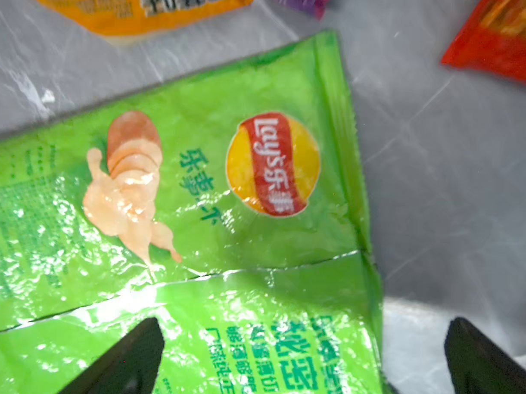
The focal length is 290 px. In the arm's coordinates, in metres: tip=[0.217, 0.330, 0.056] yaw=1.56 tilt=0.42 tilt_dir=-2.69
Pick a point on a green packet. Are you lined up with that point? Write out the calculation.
Green packet: at (262, 199)
Going straight down, the gripper lands at: (311, 291)
Offset right in the image ≈ -0.018 m
Offset up in the image ≈ 0.037 m
Image right, in the arm's axes = (cos(yaw), sin(yaw)) = (cos(1.56), sin(1.56)) = (0.011, 1.000)
Image up, in the arm's axes = (-sin(yaw), cos(yaw)) = (-1.000, 0.011)
Move = offset right * image right + offset up * image up = -0.018 * (0.011, 1.000) + 0.037 * (-1.000, 0.011) = (-0.037, -0.018) m
Target = tip + move = (0.217, 0.330) + (-0.037, -0.018) = (0.180, 0.312) m
Distance to move = sqrt((-0.037)^2 + (-0.018)^2) = 0.041 m
Lined up (within 0.02 m)? 0.041 >= 0.02, so no
